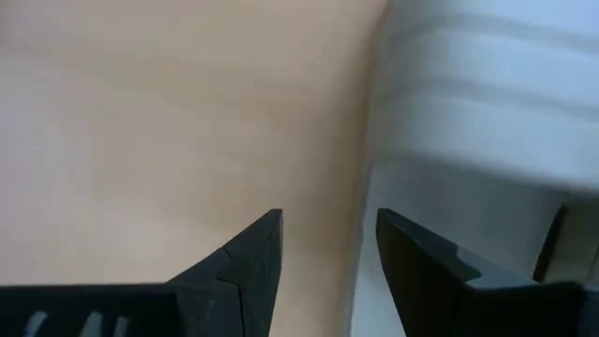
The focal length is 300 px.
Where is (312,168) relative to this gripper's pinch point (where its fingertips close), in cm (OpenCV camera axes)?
(-0.7, -1.9, 5.1)

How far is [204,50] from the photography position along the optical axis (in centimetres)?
15.5

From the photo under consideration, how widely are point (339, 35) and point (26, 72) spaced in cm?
15.9

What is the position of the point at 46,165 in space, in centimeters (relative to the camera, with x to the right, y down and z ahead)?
(-13.1, -0.2, 15.3)

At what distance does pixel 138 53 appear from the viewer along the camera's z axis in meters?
0.152

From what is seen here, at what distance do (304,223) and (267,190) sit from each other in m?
0.026

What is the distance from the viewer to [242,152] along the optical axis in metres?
0.157

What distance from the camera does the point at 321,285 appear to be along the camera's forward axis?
162 mm

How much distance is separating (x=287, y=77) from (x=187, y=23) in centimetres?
5.7

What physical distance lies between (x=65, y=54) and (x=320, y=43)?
0.421ft

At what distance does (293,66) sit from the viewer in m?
0.158

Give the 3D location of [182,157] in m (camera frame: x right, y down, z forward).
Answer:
(-0.063, -0.006, 0.156)

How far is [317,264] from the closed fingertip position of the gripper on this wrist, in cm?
6.2

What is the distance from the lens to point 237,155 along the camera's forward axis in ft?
0.516

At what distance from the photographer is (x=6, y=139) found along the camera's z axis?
0.151 m

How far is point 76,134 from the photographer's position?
15.2 centimetres

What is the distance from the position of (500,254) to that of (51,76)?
23.6 cm

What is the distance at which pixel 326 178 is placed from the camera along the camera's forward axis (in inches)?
6.31

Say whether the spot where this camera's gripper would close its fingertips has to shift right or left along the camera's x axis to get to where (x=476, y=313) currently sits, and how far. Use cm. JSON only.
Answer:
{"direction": "right", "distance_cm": 2.1}

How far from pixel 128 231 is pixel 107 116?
2.36 inches

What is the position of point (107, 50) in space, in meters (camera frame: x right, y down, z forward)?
(-0.100, -0.060, 0.151)

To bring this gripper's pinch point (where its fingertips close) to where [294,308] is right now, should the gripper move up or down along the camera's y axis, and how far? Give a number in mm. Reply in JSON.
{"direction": "down", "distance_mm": 56}
